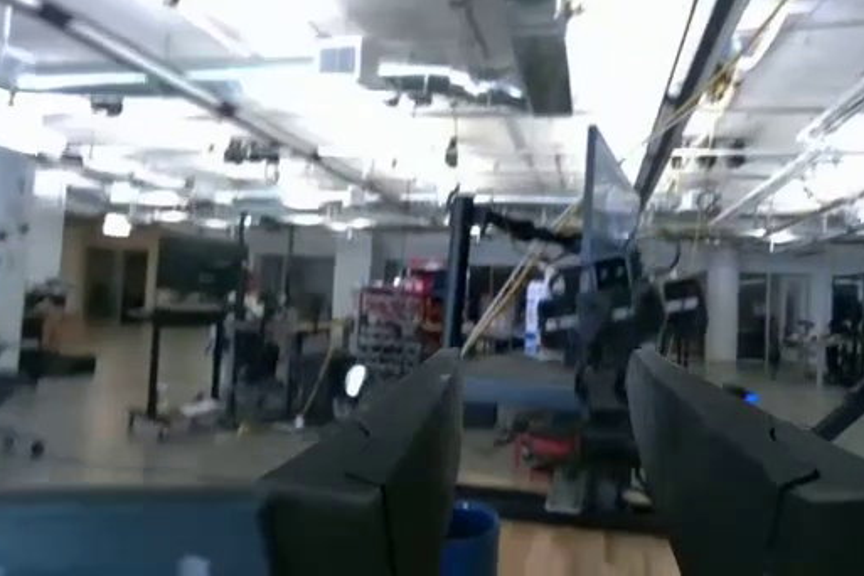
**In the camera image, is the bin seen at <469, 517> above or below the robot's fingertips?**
The bin seen at <469, 517> appears below the robot's fingertips in the camera image.

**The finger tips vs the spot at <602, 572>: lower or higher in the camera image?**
In the camera image, the finger tips appear higher than the spot at <602, 572>.

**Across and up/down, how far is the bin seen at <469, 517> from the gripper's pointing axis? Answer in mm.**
In the tool frame, pointing the fingers straight at the bin seen at <469, 517> calls for a shift of 38 mm to the left and 323 mm down.

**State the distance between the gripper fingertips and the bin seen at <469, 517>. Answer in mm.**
The fingertips are 442 mm from the bin seen at <469, 517>.

